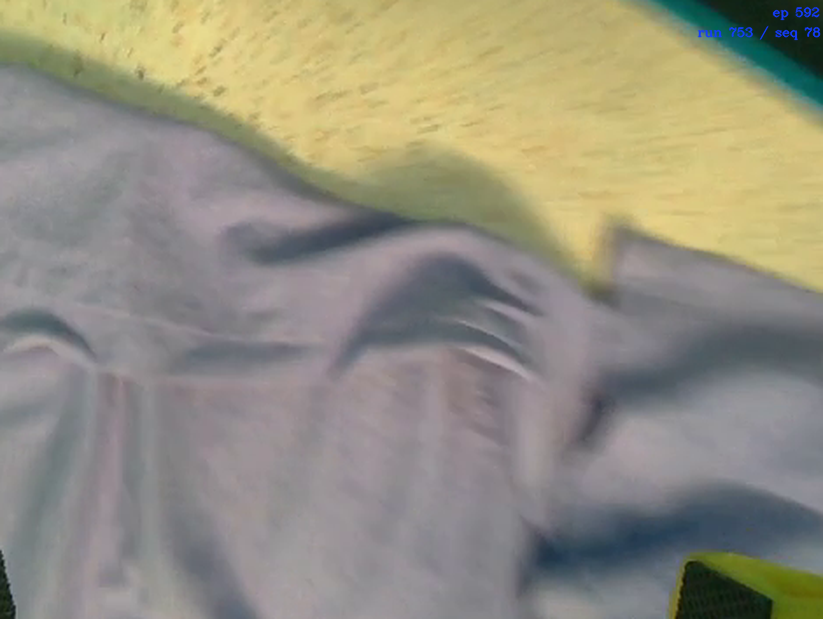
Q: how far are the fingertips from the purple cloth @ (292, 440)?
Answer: roughly 15 cm
